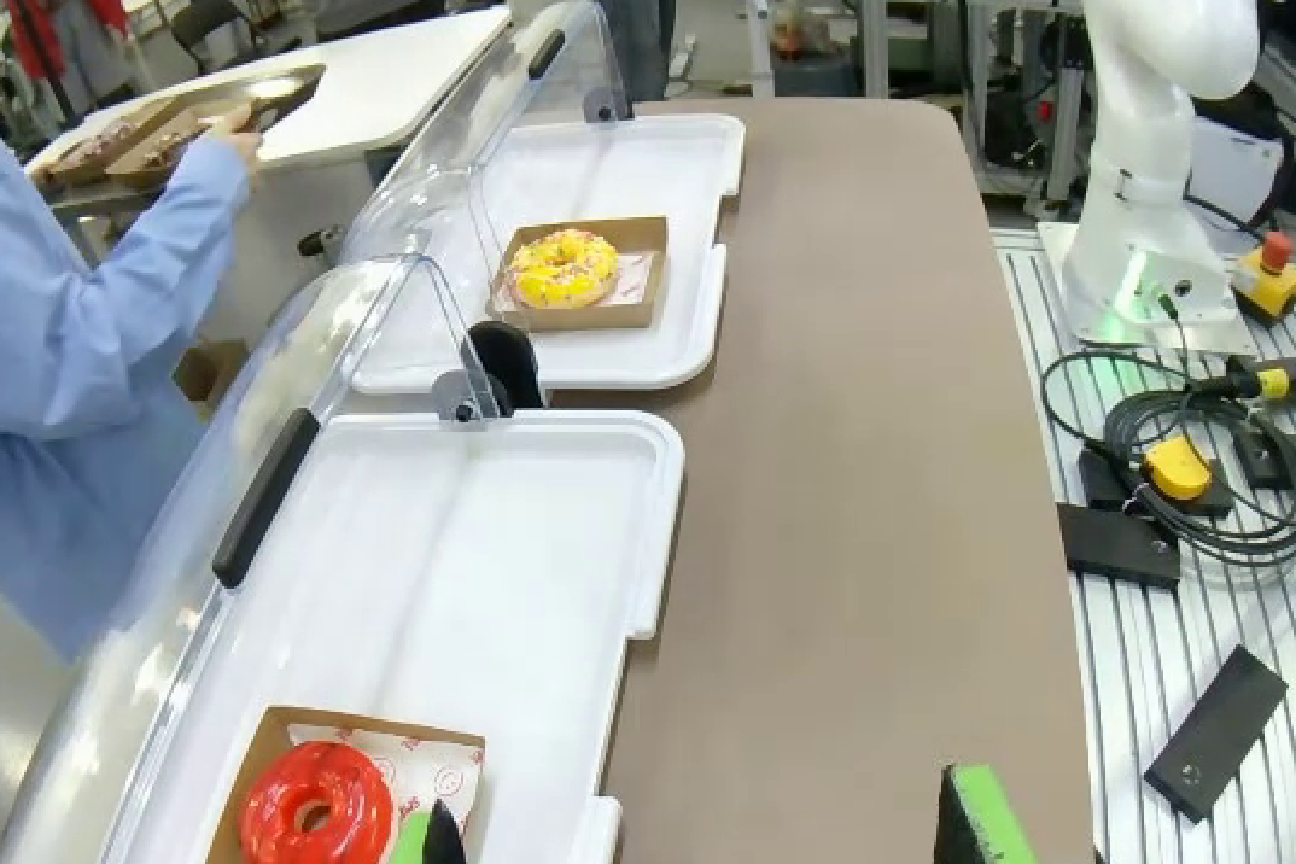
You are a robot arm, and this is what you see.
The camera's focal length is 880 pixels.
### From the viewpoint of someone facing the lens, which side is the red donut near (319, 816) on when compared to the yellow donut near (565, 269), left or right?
right

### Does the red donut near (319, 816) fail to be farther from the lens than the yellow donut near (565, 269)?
yes

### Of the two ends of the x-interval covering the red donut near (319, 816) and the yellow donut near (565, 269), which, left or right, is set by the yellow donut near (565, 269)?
right

